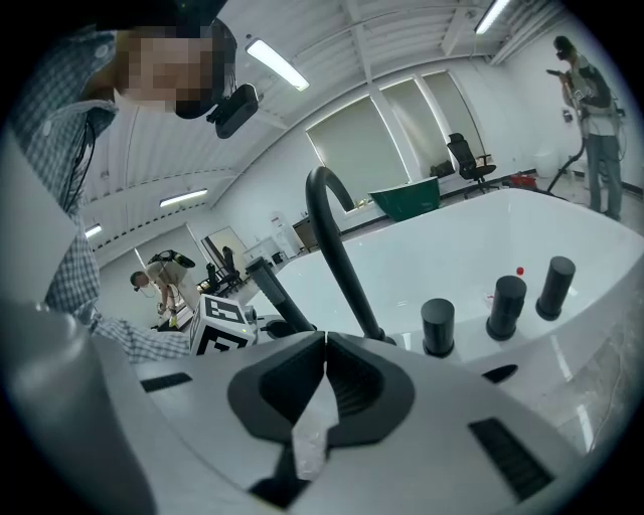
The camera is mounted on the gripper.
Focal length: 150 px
Would you say the spout at column 338, row 250 lies more than 0.28 m from where the camera is? no
Ranking the spot at pixel column 376, row 219 and the knobs at column 438, row 328 by distance from the camera, which comes out farther? the spot at pixel column 376, row 219
Which of the spot at pixel column 238, row 239 or the spot at pixel column 408, row 217 is the shorter distance from the camera? the spot at pixel column 408, row 217
The spot at pixel column 439, row 197 closer than the spot at pixel column 296, row 154? yes
